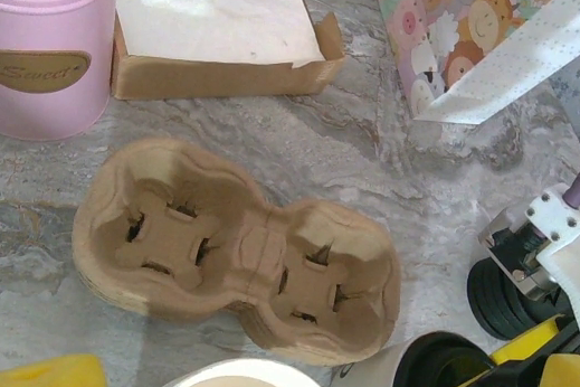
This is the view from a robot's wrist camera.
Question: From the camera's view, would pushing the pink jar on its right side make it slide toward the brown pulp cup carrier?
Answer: No.

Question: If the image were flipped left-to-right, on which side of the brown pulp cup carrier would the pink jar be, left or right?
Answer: Right.

